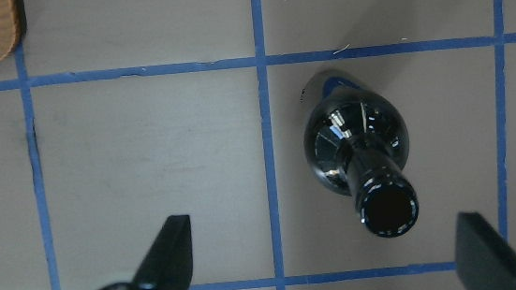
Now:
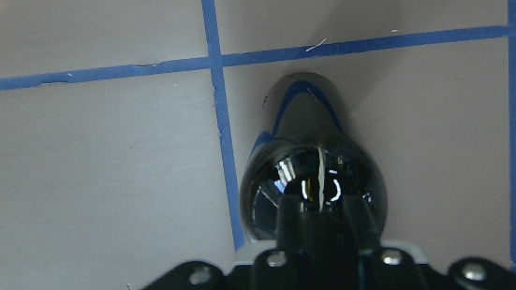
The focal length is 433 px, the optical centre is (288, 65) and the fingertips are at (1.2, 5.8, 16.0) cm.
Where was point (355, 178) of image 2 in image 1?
[387, 125]
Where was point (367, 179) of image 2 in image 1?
[396, 127]
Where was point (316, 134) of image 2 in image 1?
[357, 94]
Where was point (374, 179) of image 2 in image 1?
[401, 128]
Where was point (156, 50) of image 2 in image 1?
[214, 51]
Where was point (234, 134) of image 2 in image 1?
[273, 120]
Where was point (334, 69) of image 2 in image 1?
[357, 69]
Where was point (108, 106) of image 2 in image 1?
[172, 95]
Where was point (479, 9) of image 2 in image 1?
[472, 23]
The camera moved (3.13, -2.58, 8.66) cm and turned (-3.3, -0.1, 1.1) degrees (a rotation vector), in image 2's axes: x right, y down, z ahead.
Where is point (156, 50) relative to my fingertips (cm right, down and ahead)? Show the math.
Same point in image 1: (214, 51)
Lens distortion: small
Corrected for the turn = (214, 51) rotated by (3.3, 0.1, -1.1) degrees = (214, 27)
Parallax in x = 214 - 156 = 58 px
Pixels from centre = 214 - 288 = -74 px
Depth = (focal length × move right - pixels from centre × move ahead) / parallax = (433 × 3.13 - (-74) × 8.66) / 58 = (1355.29 - (-640.84)) / 58 = 1996.13 / 58 = 34.4 cm
Right of the camera = (x - centre x) × depth / focal length = (156 - 288) × 34.4 / 433 = -10.5 cm
Down from the camera = (y - centre y) × depth / focal length = (50 - 65) × 34.4 / 433 = -1.2 cm
Offset = (right, down, depth) - fingertips = (-10.5, -1.2, 34.4) - (1.2, 5.8, 16.0) = (-11.7, -7.0, 18.4) cm
Is that point where the fingertips would close? no
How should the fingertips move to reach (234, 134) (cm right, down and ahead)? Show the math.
Same point in image 1: (273, 120)
Lens distortion: small
Corrected for the turn = (273, 120) rotated by (3.3, 0.1, -1.1) degrees = (275, 95)
Parallax in x = 275 - 234 = 41 px
Pixels from centre = 275 - 288 = -13 px
Depth = (focal length × move right - pixels from centre × move ahead) / parallax = (433 × 3.13 - (-13) × 8.66) / 41 = (1355.29 - (-112.58)) / 41 = 1467.87 / 41 = 35.8 cm
Right of the camera = (x - centre x) × depth / focal length = (234 - 288) × 35.8 / 433 = -4.5 cm
Down from the camera = (y - centre y) × depth / focal length = (134 - 65) × 35.8 / 433 = 5.7 cm
Offset = (right, down, depth) - fingertips = (-4.5, 5.7, 35.8) - (1.2, 5.8, 16.0) = (-5.7, -0.1, 19.8) cm
Is that point where the fingertips would close? no
